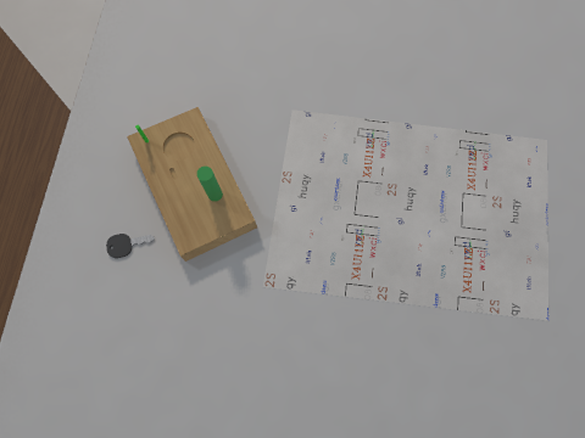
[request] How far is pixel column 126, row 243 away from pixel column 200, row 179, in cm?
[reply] 12.3 centimetres
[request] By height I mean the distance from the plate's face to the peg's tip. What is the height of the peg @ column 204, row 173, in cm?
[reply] 5.5 centimetres
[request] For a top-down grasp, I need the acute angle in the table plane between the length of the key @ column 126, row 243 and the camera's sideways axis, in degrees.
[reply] 12 degrees
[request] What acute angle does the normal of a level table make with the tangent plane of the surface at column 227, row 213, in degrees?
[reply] 90 degrees
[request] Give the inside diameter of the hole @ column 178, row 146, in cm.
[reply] 3.4 centimetres
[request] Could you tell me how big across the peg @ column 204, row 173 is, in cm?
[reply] 1.5 centimetres
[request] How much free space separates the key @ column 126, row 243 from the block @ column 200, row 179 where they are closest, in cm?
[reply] 1.9 centimetres
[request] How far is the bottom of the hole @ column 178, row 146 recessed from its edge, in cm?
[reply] 0.4 centimetres
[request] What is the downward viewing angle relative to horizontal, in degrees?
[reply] 70 degrees
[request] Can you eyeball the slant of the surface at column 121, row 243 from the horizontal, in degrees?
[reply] 0 degrees
